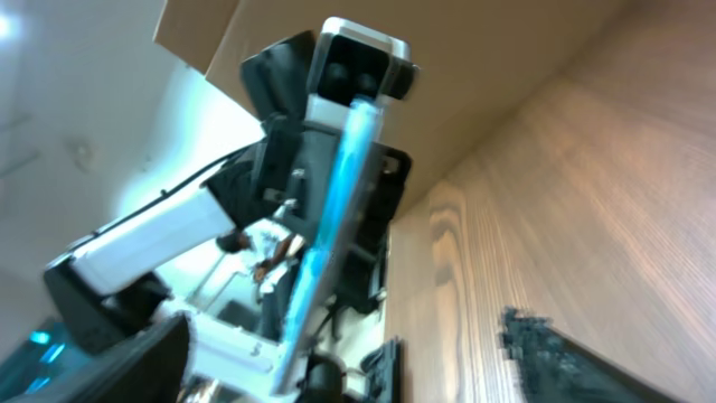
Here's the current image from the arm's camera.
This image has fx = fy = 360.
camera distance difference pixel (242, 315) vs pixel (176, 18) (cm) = 241
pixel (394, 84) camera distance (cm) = 21
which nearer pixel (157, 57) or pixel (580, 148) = pixel (580, 148)
